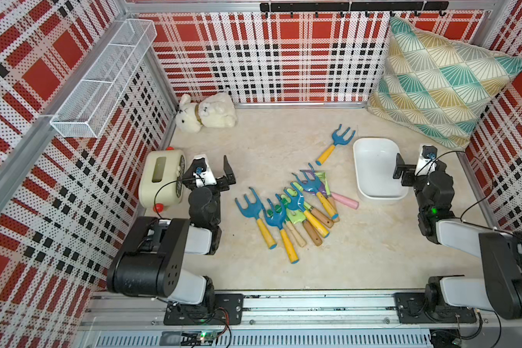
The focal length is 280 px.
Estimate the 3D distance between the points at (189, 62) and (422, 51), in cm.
85.4
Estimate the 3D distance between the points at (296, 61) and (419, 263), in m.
0.81
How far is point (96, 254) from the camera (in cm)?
79.6
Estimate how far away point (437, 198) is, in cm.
67.7
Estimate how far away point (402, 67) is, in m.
0.98
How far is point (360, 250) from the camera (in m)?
0.86
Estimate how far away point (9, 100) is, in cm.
56.0
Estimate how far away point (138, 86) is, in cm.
102.7
